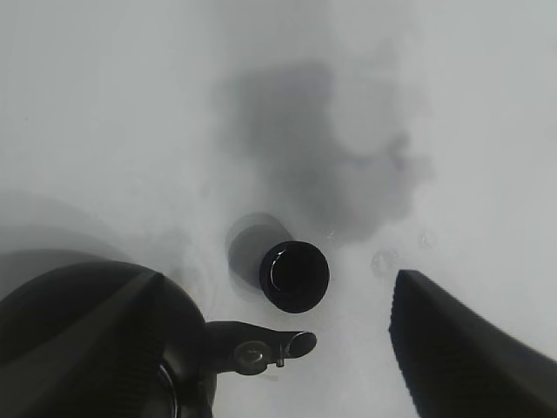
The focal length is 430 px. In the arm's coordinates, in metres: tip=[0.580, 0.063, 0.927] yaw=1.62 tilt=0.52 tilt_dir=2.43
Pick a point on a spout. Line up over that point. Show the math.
Spout: at (242, 348)
Going straight down, the gripper lands at: (165, 232)
Offset right in the picture ≈ 0.037 m
Offset up in the picture ≈ -0.064 m
Picture right, in the arm's axes = (cos(yaw), sin(yaw)) = (cos(1.62), sin(1.62)) = (-0.049, 0.999)
Picture up, in the arm's axes = (-sin(yaw), cos(yaw)) = (-0.999, -0.049)
Move = offset right × picture right + offset up × picture up = 0.037 × (-0.049, 0.999) + (-0.064) × (-0.999, -0.049) = (0.062, 0.040) m
New position = tip + move = (0.580, 0.063) + (0.062, 0.040) = (0.642, 0.103) m
Length of the move = √(0.062² + 0.040²) = 0.074 m
Lined up already (within 0.02 m)? 0.074 ≥ 0.02, so no
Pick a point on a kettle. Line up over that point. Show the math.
Kettle: at (105, 339)
Going straight down, the gripper lands at: (165, 232)
Offset right in the picture ≈ -0.045 m
Offset up in the picture ≈ 0.002 m
Picture right, in the arm's axes = (cos(yaw), sin(yaw)) = (cos(1.62), sin(1.62)) = (-0.049, 0.999)
Picture up, in the arm's axes = (-sin(yaw), cos(yaw)) = (-0.999, -0.049)
Move = offset right × picture right + offset up × picture up = -0.045 × (-0.049, 0.999) + 0.002 × (-0.999, -0.049) = (0.000, -0.045) m
New position = tip + move = (0.580, 0.063) + (0.000, -0.045) = (0.580, 0.018) m
Length of the move = √(0.000² + (-0.045)²) = 0.045 m
Lined up already (within 0.02 m)? 0.045 ≥ 0.02, so no
